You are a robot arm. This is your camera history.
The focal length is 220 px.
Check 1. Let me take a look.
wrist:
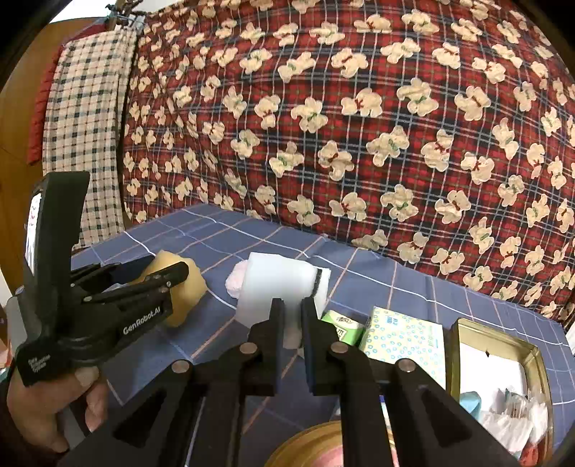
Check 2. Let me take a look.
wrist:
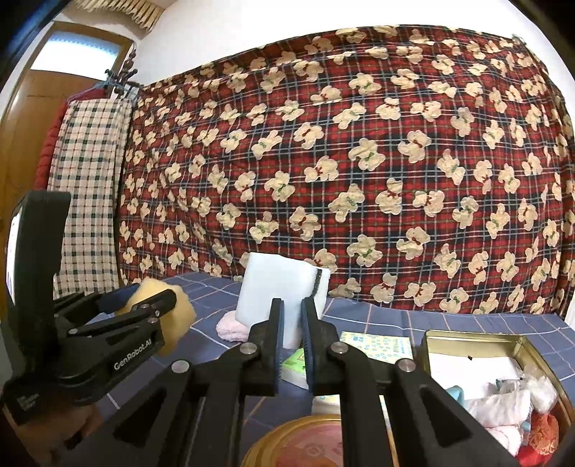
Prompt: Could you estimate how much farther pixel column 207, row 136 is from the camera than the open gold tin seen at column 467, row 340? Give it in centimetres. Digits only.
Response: 33.4

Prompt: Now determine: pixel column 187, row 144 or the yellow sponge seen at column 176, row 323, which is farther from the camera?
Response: pixel column 187, row 144

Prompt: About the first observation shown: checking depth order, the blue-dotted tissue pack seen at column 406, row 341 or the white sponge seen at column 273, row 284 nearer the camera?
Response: white sponge

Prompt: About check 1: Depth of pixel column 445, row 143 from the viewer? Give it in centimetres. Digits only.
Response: 28.4

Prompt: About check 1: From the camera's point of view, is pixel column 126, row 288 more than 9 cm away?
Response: Yes.

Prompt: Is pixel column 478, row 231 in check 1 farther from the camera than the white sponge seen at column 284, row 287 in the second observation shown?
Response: Yes.

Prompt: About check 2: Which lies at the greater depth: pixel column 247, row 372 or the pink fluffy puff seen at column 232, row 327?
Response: pink fluffy puff seen at column 232, row 327

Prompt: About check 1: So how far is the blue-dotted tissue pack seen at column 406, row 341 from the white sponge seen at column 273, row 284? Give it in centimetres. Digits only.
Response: 14.5

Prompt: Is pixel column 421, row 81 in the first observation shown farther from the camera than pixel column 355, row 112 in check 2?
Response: No.

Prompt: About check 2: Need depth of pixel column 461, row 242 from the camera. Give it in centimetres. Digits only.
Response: 38.2

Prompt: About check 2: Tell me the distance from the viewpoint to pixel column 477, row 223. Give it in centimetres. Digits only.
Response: 36.1

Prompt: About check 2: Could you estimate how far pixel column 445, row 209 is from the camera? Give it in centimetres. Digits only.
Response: 38.1

